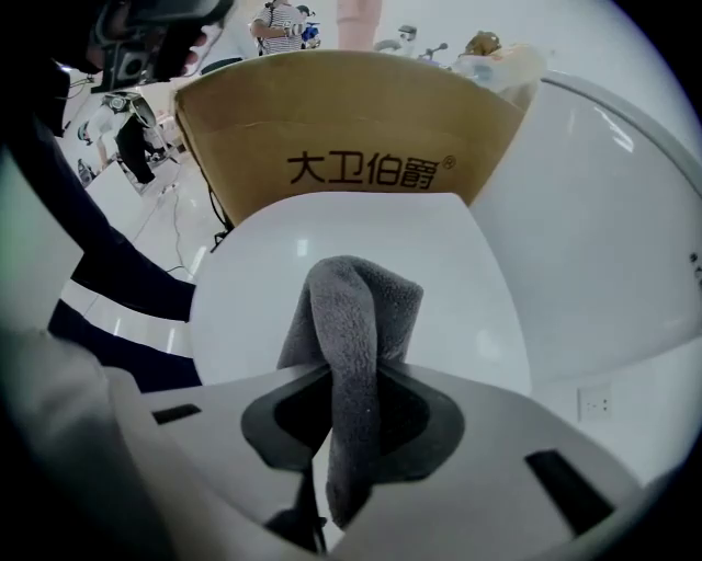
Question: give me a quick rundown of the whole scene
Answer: Wrist-level fisheye view of a gripper over a glossy white surface, with a grey cloth at its jaws. A cardboard box with Chinese lettering stands just beyond, and a white wall with a power outlet is on the right. A few people and some equipment are visible in the background at the upper left.

Question: Which is the more distant of the folded grey cloth located at (357, 319) and the point at (501, 324)?
Answer: The point at (501, 324)

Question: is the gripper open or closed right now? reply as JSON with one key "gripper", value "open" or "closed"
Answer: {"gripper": "closed"}

Question: Report the depth value at the point at (418, 173).
Answer: About 13 inches

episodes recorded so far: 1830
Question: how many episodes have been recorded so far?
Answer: 1830 episodes have been recorded so far.

